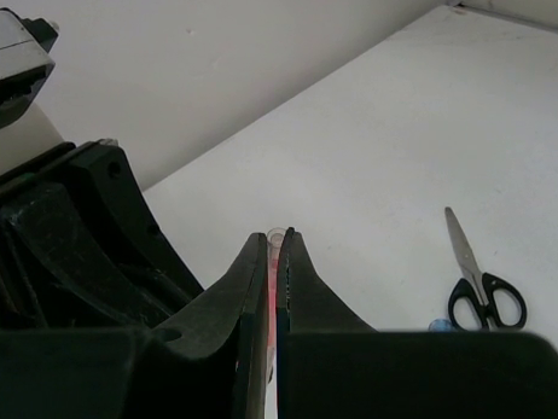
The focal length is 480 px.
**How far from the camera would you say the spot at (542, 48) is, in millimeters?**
631 millimeters

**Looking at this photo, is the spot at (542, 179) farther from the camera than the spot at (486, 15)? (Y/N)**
N

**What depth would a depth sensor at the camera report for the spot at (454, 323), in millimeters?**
415 millimeters

